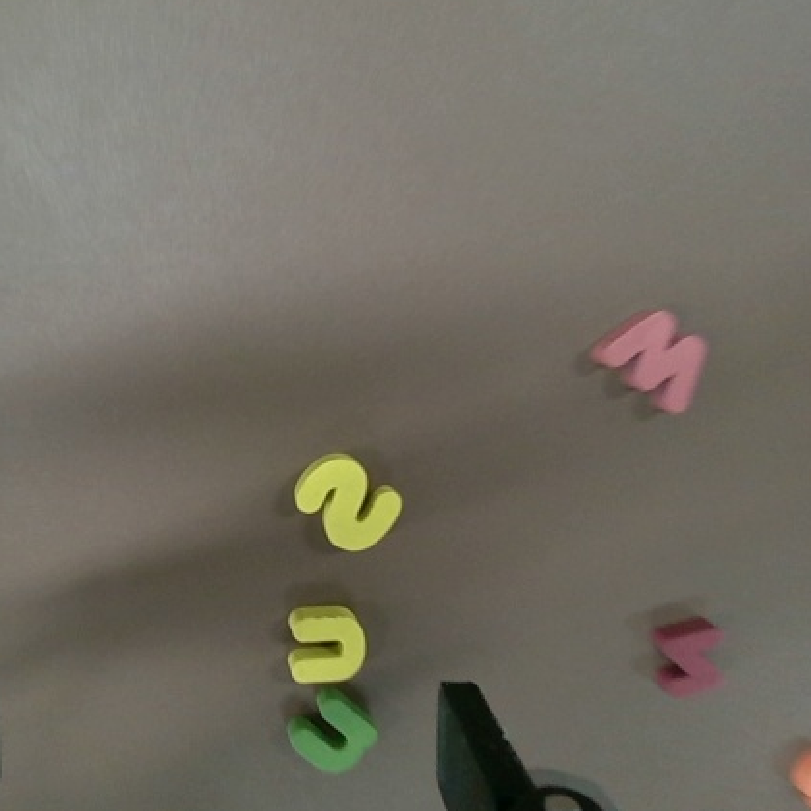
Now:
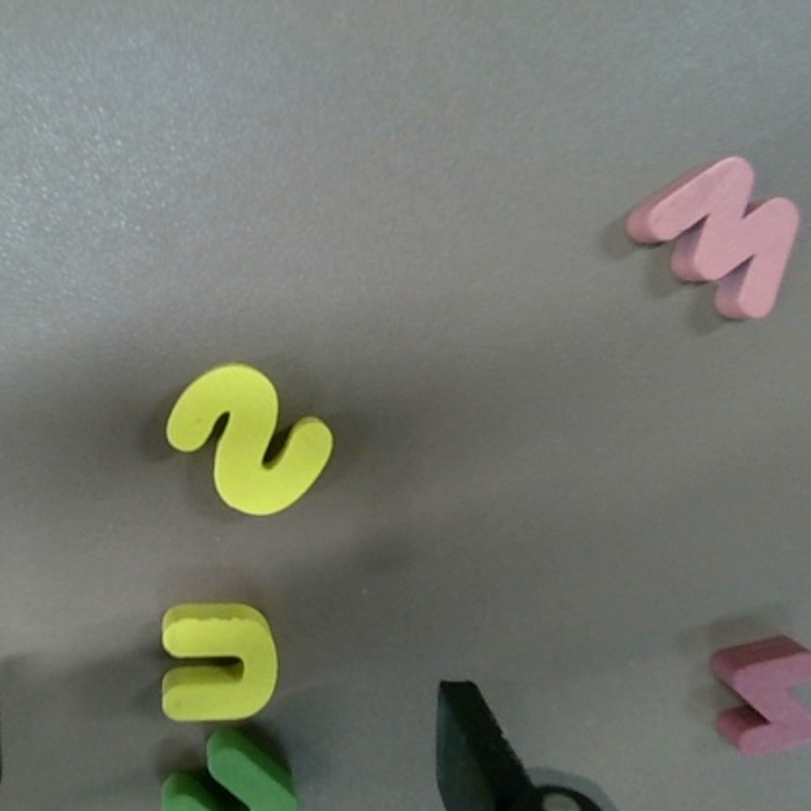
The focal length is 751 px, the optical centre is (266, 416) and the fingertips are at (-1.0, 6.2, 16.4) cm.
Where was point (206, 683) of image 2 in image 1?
[319, 658]
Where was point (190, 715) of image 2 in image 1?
[309, 679]
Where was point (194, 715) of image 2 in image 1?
[311, 679]
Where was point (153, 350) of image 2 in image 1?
[284, 447]
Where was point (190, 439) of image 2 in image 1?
[310, 505]
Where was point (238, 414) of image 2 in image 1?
[342, 488]
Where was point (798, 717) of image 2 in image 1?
[710, 671]
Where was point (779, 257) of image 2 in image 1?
[693, 374]
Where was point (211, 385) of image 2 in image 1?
[324, 470]
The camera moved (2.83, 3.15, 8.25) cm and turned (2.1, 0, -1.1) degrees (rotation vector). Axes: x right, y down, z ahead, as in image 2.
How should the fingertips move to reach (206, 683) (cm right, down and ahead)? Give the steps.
Match in image 1: (319, 658)
Lens distortion: small
Without the rotation = (319, 658) rotated by (-2.1, 0, 1.1) degrees = (315, 690)
Disparity in x = 315 - 206 = 109 px
Pixels from centre = 315 - 266 = 49 px
Depth = (focal length · move right - pixels from centre · move ahead) / disparity = (751 · 2.83 - 49 · 8.25) / 109 = (2125.33 - 404.25) / 109 = 1721.08 / 109 = 15.8 cm
Right of the camera = (x - centre x) · depth / focal length = (206 - 266) · 15.8 / 751 = -1.3 cm
Down from the camera = (y - centre y) · depth / focal length = (683 - 416) · 15.8 / 751 = 5.6 cm
From the fingertips = (right, down, depth) - fingertips = (-1.3, 5.6, 15.8) - (-1.0, 6.2, 16.4) = (-0.3, -0.6, -0.6) cm
Would the fingertips close on that exact spot? yes
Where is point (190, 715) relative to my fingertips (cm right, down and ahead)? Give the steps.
Match in image 1: (309, 679)
Lens distortion: small
Without the rotation = (309, 679) rotated by (-2.1, 0, 1.1) degrees = (304, 711)
Disparity in x = 304 - 190 = 114 px
Pixels from centre = 304 - 266 = 38 px
Depth = (focal length · move right - pixels from centre · move ahead) / disparity = (751 · 2.83 - 38 · 8.25) / 114 = (2125.33 - 313.5) / 114 = 1811.83 / 114 = 15.9 cm
Right of the camera = (x - centre x) · depth / focal length = (190 - 266) · 15.9 / 751 = -1.6 cm
Down from the camera = (y - centre y) · depth / focal length = (715 - 416) · 15.9 / 751 = 6.3 cm
From the fingertips = (right, down, depth) - fingertips = (-1.6, 6.3, 15.9) - (-1.0, 6.2, 16.4) = (-0.6, 0.1, -0.5) cm
Would the fingertips close on that exact spot? yes
